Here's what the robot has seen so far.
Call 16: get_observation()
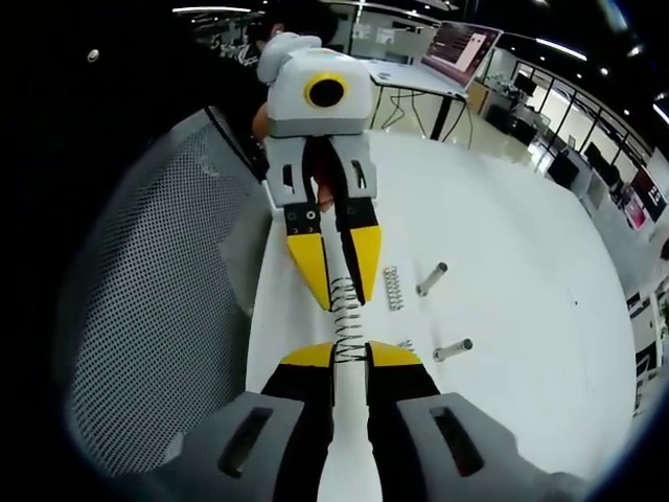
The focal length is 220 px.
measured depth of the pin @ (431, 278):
22.7 cm
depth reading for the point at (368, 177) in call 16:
15.6 cm
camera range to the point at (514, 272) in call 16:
29.1 cm
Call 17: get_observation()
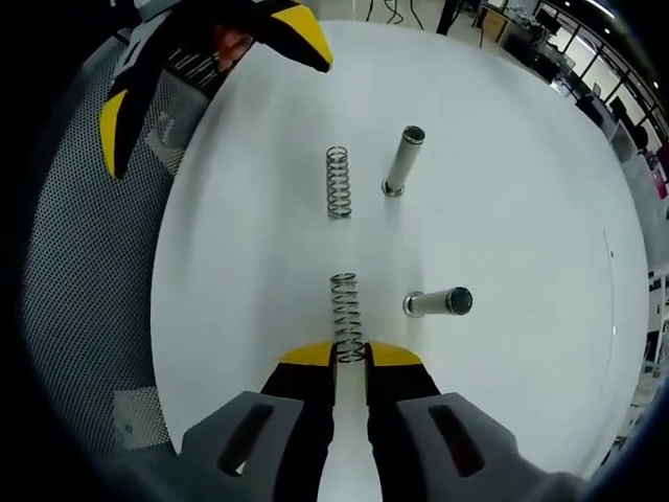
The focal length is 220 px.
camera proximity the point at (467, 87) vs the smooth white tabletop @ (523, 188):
the smooth white tabletop @ (523, 188)
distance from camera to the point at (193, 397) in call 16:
13.6 cm
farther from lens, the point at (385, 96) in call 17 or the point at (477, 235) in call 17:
the point at (385, 96) in call 17
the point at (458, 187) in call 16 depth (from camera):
40.7 cm
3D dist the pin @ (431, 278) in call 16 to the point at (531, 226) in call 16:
37.9 cm
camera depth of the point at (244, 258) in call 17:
13.8 cm
